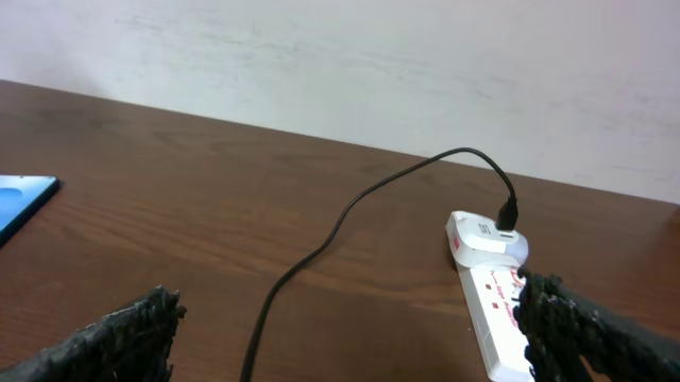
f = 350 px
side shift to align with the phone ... left by 0.333 m
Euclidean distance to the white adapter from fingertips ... 0.270 m
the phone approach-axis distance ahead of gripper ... 0.257 m
